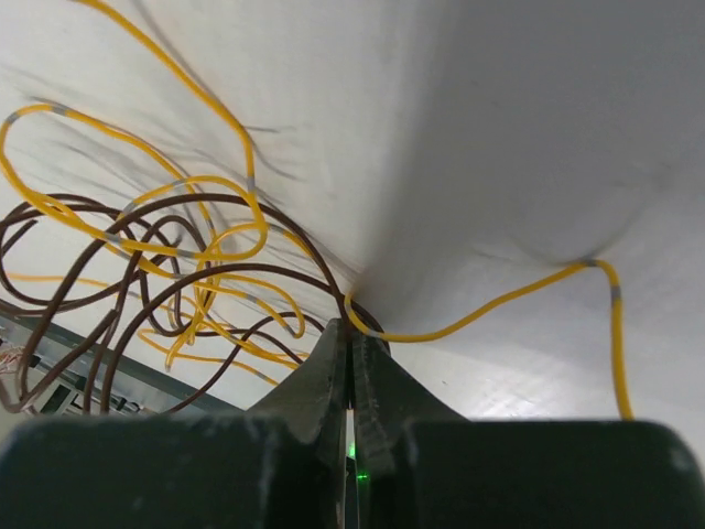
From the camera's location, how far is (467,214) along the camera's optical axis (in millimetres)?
89

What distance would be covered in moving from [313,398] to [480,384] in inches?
3.39

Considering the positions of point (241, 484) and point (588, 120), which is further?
point (588, 120)

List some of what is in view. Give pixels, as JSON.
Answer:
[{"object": "dark brown wires", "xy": [56, 303]}]

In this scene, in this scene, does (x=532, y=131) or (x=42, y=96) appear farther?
(x=42, y=96)

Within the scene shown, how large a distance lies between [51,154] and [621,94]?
0.149m

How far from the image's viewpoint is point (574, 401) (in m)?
0.137

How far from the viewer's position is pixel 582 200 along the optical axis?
0.075 metres

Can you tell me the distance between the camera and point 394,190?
3.59 inches

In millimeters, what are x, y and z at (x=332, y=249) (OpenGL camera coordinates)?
(-5, 4, -121)

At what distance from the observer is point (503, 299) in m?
0.108

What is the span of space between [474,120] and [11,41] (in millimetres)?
101

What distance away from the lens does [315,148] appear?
0.091m

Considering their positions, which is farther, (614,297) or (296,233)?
(296,233)

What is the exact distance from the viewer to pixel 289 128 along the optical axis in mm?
89

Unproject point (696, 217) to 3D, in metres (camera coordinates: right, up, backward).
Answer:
(0.051, 0.007, -0.069)

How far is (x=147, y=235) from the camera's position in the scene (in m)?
0.147

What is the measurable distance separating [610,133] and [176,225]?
0.123 metres
